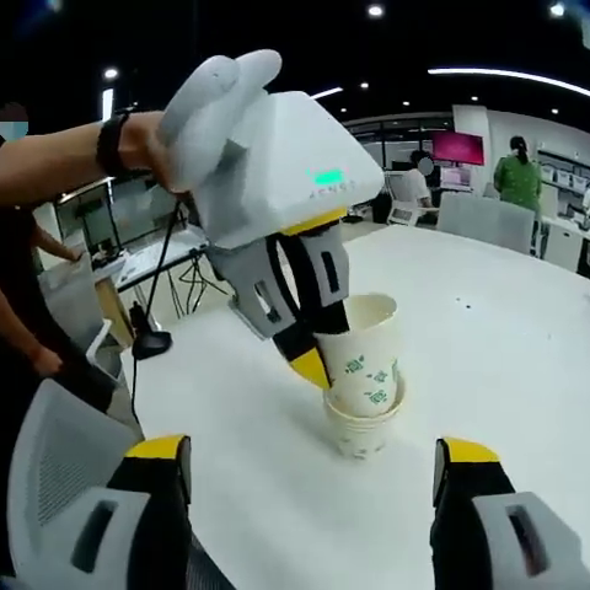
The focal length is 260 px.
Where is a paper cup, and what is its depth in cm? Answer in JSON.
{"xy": [360, 357], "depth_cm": 17.6}
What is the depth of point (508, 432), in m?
0.232
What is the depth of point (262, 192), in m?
0.074
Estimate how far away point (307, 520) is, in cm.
19.5
